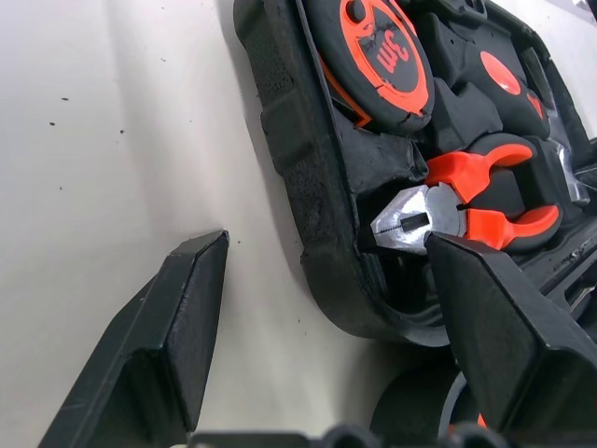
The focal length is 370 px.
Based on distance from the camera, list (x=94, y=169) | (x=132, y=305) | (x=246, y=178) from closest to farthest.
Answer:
(x=132, y=305)
(x=94, y=169)
(x=246, y=178)

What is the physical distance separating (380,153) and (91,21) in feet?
0.286

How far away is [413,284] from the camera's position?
11.3 cm

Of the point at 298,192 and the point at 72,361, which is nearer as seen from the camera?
the point at 72,361

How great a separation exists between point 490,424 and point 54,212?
0.332 ft

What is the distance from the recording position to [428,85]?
0.437 ft

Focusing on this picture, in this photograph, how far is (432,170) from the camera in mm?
137

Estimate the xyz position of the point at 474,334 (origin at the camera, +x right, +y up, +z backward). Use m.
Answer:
(0.037, -0.023, -0.079)

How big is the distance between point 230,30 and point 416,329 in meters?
0.110

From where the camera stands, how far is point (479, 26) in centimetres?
19.2

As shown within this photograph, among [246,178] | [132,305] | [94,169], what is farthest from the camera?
[246,178]

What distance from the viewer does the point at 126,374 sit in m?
0.058

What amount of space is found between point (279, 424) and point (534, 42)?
0.281 meters

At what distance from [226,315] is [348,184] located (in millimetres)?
47

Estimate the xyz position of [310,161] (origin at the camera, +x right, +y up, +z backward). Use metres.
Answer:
(0.003, 0.018, -0.103)

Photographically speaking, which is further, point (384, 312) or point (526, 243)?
point (526, 243)

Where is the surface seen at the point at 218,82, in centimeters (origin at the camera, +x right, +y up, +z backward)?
(-2.5, 4.4, -11.5)

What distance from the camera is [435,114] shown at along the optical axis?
0.143m

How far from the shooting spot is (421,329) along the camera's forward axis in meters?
0.100

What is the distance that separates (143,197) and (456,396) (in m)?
0.097

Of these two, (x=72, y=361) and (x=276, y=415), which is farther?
(x=276, y=415)

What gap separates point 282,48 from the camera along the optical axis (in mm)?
102

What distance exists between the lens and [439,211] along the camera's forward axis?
4.82 inches
